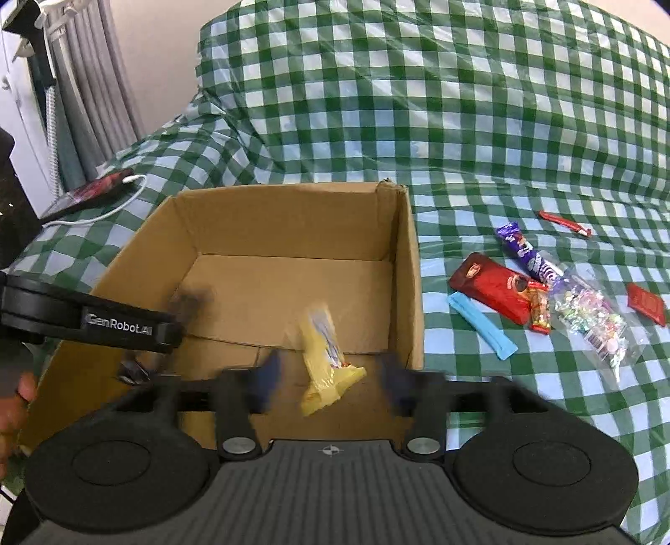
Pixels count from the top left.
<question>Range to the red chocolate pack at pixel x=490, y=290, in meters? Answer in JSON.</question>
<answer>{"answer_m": 0.344}</answer>
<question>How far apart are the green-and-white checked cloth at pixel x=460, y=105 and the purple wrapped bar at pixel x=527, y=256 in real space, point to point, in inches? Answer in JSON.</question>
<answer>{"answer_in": 11.4}</answer>
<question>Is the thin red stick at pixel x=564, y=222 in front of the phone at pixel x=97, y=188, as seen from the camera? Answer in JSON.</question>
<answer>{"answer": false}</answer>
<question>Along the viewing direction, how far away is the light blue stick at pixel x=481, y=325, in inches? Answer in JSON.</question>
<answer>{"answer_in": 12.4}</answer>
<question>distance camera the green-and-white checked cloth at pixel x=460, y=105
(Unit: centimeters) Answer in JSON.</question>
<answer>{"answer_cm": 44.9}</answer>
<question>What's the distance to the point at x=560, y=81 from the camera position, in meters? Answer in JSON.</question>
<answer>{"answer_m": 0.371}</answer>
